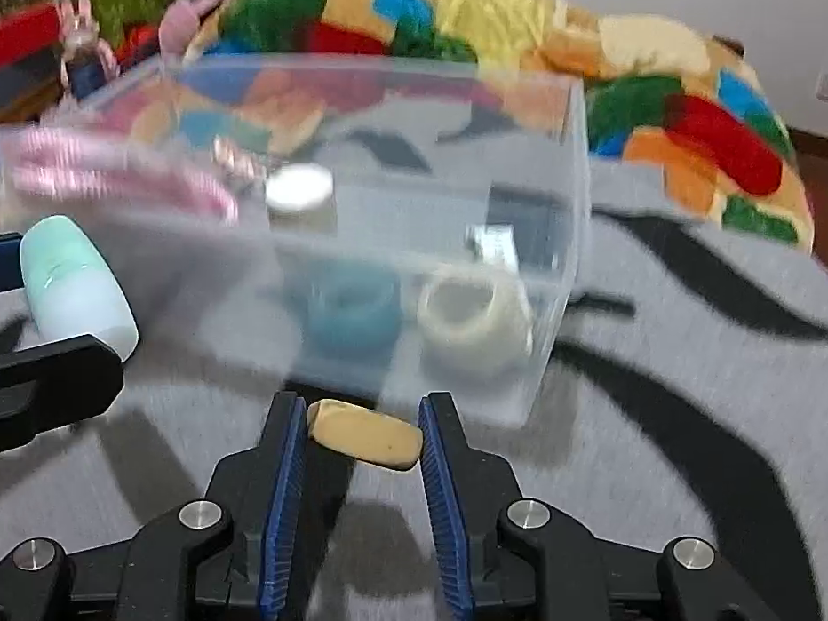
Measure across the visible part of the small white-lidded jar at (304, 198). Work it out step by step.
Real span ~ 2.8 cm
Edges: (265, 198), (334, 198)
Apparent span = 334 - 265 = 69 px
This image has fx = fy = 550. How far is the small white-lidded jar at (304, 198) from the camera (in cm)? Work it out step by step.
Depth = focal length * real span / apparent span = 550 * 2.8 / 69 = 22.3 cm
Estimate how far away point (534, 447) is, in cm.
18.0
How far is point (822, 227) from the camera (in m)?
1.121
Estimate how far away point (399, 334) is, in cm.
17.7
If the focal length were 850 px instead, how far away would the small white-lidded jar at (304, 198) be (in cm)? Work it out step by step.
Depth = focal length * real span / apparent span = 850 * 2.8 / 69 = 34.5 cm
